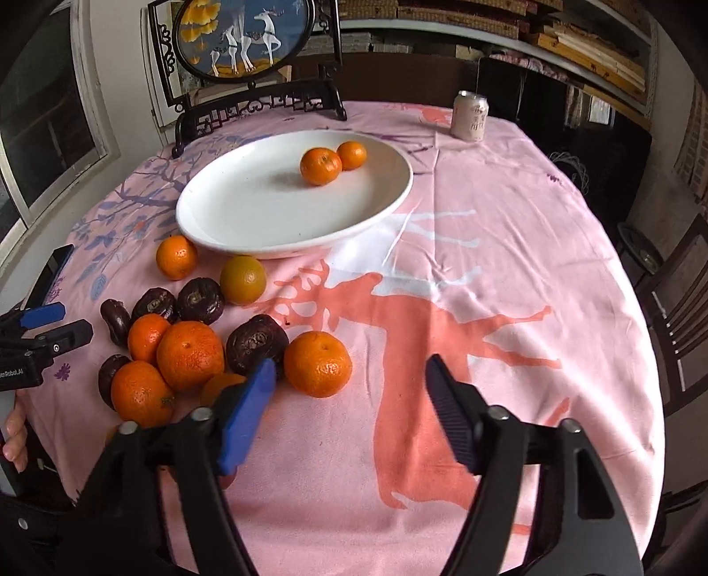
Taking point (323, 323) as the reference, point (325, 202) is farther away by 0.08 m.
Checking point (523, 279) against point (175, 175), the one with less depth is point (523, 279).
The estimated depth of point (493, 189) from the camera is 0.29 m.
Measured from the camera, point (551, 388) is 0.14 m away.
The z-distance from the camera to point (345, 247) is 0.23 m.
